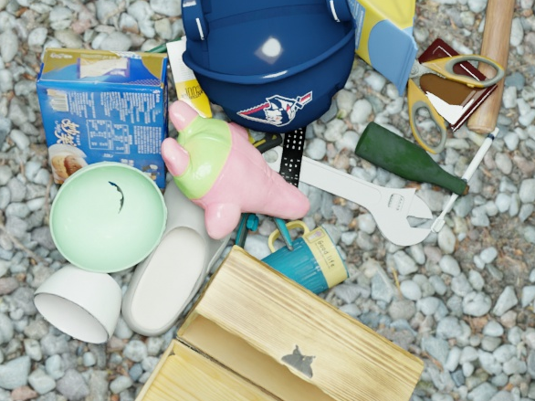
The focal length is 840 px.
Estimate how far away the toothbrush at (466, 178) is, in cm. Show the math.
Edges: (496, 127), (432, 233)
Physical size parallel to the image plane ≈ 18.3 cm
Size in pixels = √((496 - 432)² + (233 - 127)²) = 124 px
Depth = focal length · physical size / size in pixels = 840 · 18.3 / 124 = 124.0 cm
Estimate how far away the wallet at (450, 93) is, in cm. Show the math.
Edges: (428, 46), (475, 110)
Physical size parallel to the image plane ≈ 11.8 cm
Size in pixels = √((475 - 428)² + (110 - 46)²) = 79 px
Depth = focal length · physical size / size in pixels = 840 · 11.8 / 79 = 125.5 cm
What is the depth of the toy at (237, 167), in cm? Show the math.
Edges: (176, 100), (282, 218)
Physical size parallel to the image plane ≈ 21.1 cm
Size in pixels = √((282 - 176)² + (218 - 100)²) = 159 px
Depth = focal length · physical size / size in pixels = 840 · 21.1 / 159 = 111.5 cm
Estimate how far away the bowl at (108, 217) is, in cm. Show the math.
Edges: (49, 217), (166, 217)
Physical size parallel to the image plane ≈ 15.6 cm
Size in pixels = 166 - 49 = 117 px
Depth = focal length · physical size / size in pixels = 840 · 15.6 / 117 = 112.0 cm
